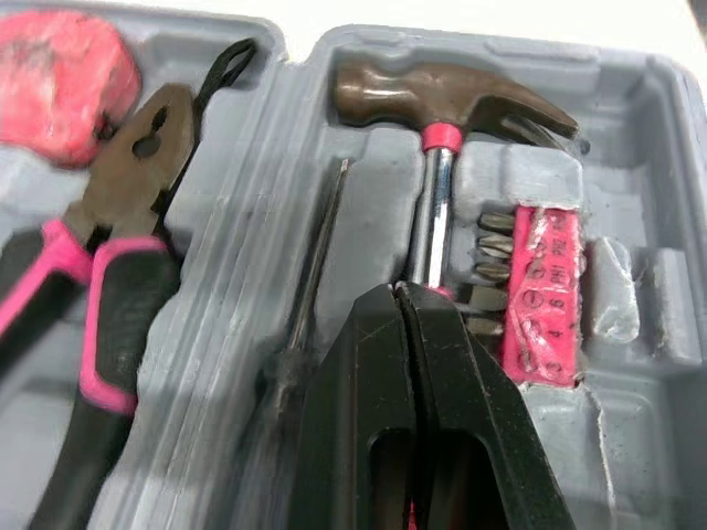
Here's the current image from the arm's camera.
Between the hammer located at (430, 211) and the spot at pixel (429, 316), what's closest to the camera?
the spot at pixel (429, 316)

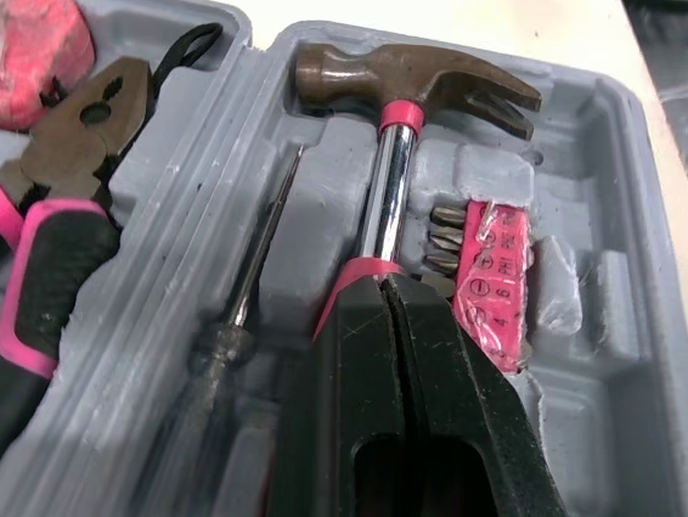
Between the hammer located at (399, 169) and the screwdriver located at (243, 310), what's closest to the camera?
the screwdriver

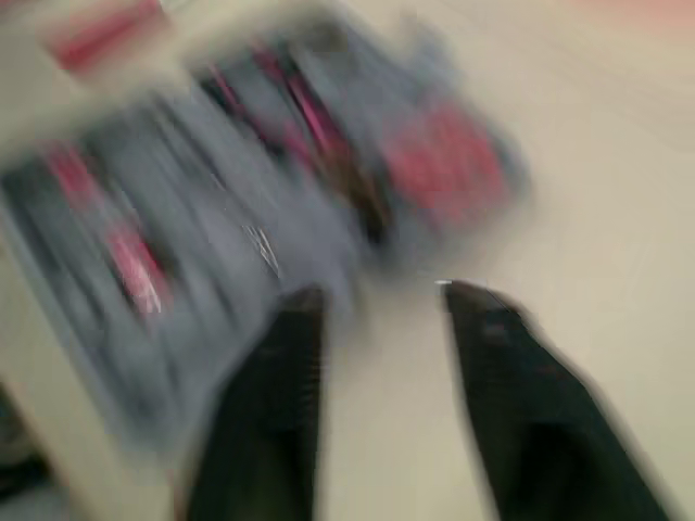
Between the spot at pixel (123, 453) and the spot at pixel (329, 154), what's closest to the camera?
the spot at pixel (123, 453)

